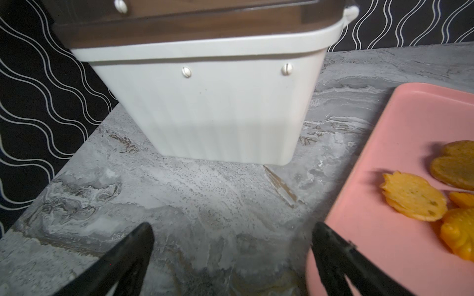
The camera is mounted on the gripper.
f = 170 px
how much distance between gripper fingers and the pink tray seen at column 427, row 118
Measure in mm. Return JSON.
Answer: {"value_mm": 274}
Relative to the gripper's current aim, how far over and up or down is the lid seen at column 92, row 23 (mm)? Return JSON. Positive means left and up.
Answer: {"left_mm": 84, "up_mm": 102}
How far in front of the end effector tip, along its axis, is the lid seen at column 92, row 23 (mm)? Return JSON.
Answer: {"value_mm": 56}
